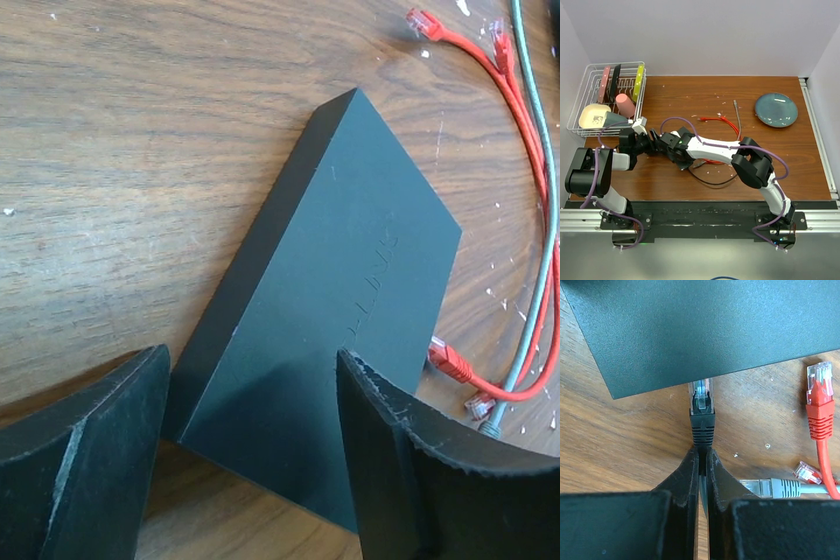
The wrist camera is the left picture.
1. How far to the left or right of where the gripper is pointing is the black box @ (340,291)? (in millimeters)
right 33 millimeters
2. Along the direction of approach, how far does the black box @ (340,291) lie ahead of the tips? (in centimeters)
about 3.4 centimeters
